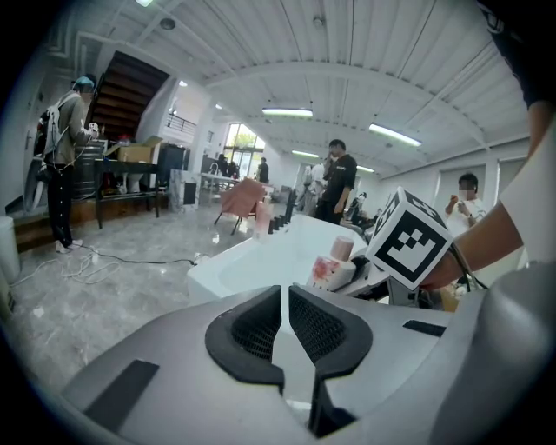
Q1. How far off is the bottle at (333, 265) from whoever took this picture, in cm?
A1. 17.3

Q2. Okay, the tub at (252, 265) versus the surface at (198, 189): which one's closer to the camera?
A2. tub at (252, 265)

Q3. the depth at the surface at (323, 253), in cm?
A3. 146.4

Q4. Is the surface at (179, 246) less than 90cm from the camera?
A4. No

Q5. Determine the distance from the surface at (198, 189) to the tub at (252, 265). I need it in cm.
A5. 258.4

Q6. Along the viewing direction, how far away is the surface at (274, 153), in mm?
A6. 4966

